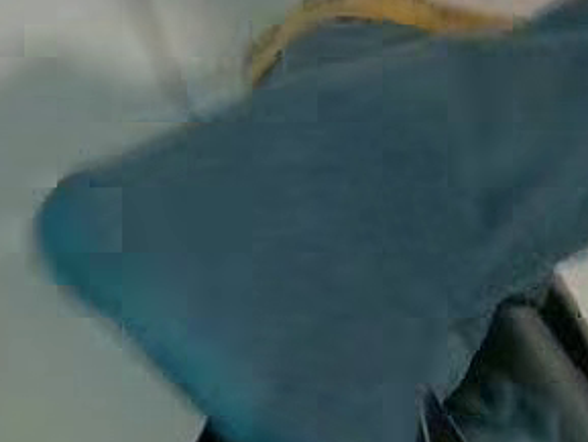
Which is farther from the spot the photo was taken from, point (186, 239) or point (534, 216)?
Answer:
point (534, 216)
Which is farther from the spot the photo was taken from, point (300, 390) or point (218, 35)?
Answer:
point (218, 35)
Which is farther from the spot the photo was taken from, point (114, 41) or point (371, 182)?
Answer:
point (114, 41)
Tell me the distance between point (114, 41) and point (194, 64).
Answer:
2.6 inches
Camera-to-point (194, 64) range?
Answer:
25.3 inches
